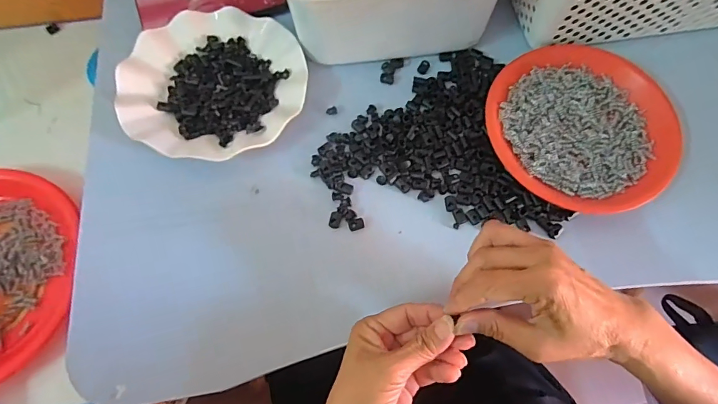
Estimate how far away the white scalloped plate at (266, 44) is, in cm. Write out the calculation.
Endpoints: (115, 81), (308, 81)
True size ≈ 20.3 cm
Apparent size = 308 − 115 = 193 px
Focal length ≈ 420 px
Depth = focal length × true size / apparent size = 420 × 20.3 / 193 = 44.2 cm
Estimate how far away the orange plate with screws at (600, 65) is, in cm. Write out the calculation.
Endpoints: (486, 129), (682, 129)
True size ≈ 20.8 cm
Apparent size = 682 − 486 = 196 px
Depth = focal length × true size / apparent size = 420 × 20.8 / 196 = 44.6 cm
